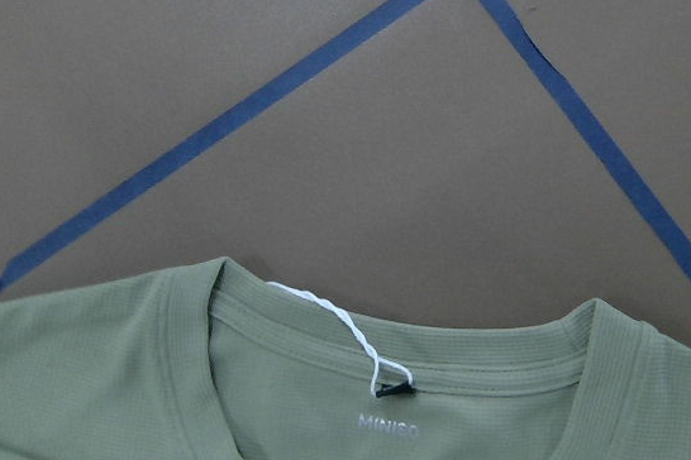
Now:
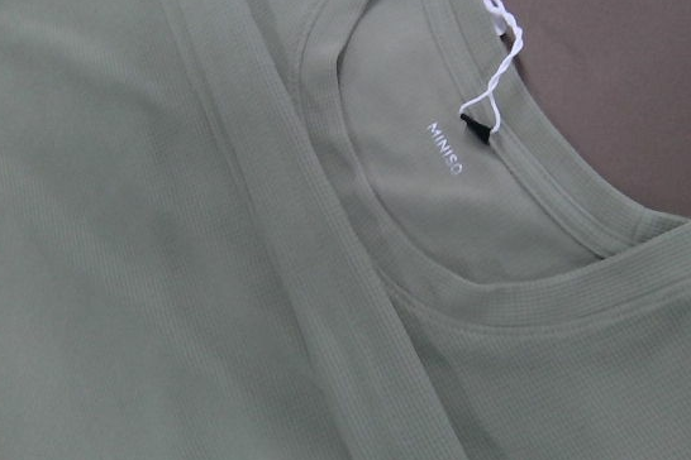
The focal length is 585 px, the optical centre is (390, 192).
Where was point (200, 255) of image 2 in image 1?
out of view
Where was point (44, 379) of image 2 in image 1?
out of view
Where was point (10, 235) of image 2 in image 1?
out of view
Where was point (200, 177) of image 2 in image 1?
out of view
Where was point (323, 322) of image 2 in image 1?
out of view
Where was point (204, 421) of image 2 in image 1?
out of view
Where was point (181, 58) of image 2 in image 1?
out of view
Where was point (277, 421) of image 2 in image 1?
out of view
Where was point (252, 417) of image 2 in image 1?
out of view
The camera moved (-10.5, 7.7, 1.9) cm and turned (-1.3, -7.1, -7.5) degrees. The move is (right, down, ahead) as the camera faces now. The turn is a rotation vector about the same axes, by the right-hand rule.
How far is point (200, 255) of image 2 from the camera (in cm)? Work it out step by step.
Match in image 1: out of view, so can't triangulate
Depth by eye ≈ 26.9 cm
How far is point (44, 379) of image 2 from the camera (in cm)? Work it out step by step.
Match in image 1: out of view, so can't triangulate
Depth by eye ≈ 27.5 cm
